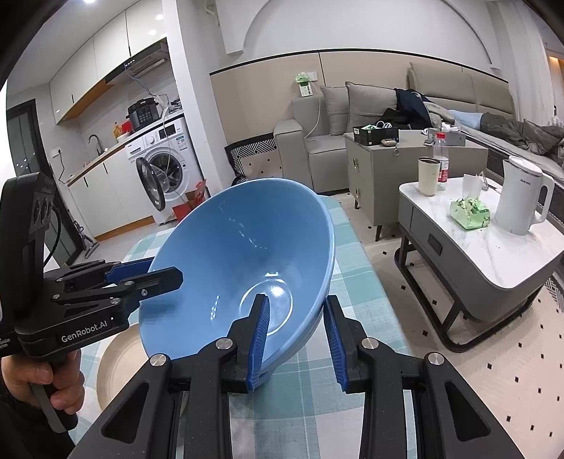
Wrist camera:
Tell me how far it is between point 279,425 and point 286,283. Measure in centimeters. ~17.5 cm
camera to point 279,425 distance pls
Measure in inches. Its depth is about 7.2 in.
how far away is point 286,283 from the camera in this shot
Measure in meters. 0.192 m.
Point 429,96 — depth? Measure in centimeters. That's 158.0 cm.
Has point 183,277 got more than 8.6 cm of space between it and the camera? yes
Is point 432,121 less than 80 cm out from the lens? no
